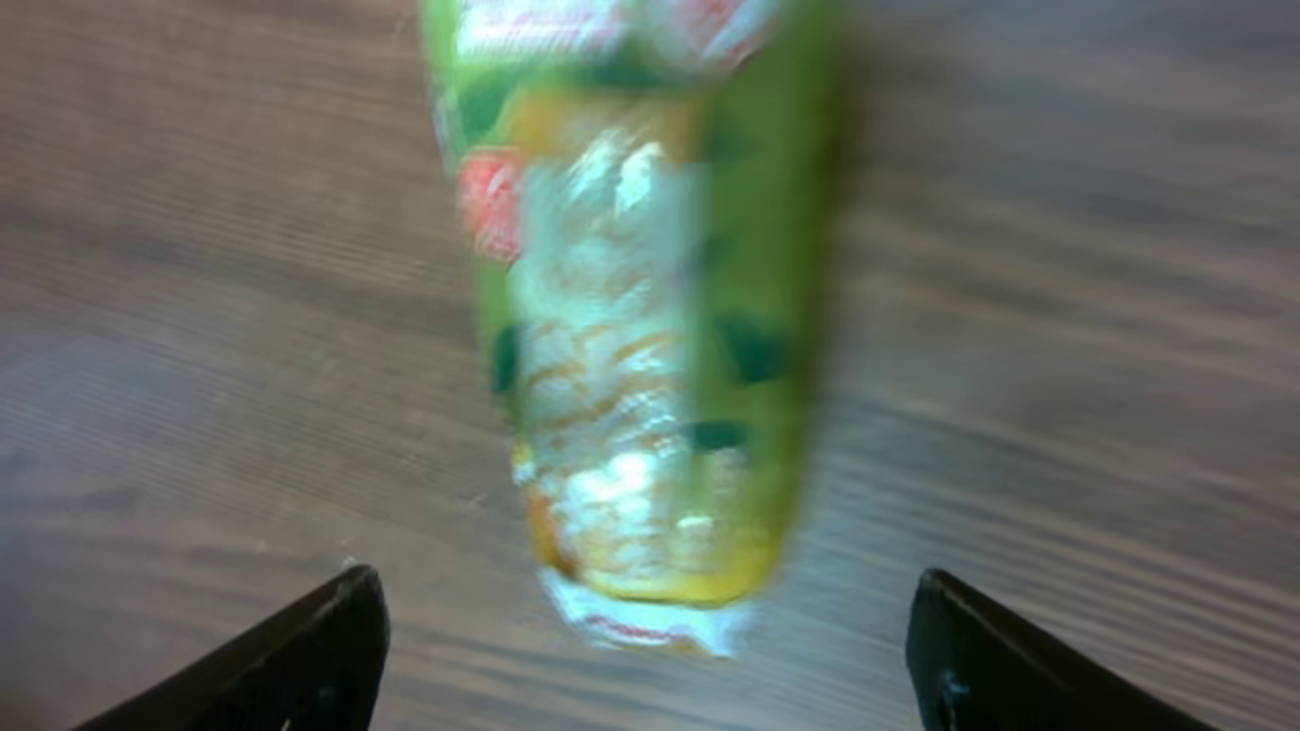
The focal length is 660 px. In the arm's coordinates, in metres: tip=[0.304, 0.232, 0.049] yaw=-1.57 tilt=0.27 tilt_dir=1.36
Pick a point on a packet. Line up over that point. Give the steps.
Packet: at (630, 110)
Where the gripper would land: (671, 530)
Error right in the picture ~ -0.008 m
Error up in the picture ~ 0.067 m
Picture right, in the arm's axes = (cos(yaw), sin(yaw)) = (cos(-1.57), sin(-1.57)) = (0.001, -1.000)
Picture up, in the arm's axes = (-sin(yaw), cos(yaw)) = (1.000, 0.001)
Move = error right * picture right + error up * picture up = -0.008 * (0.001, -1.000) + 0.067 * (1.000, 0.001) = (0.067, 0.008) m
Target = tip + move = (0.304, 0.232) + (0.067, 0.008) = (0.371, 0.240) m
Distance to move = sqrt(0.067**2 + 0.008**2) = 0.067 m
Already lined up (within 0.02 m)? 0.067 >= 0.02, so no
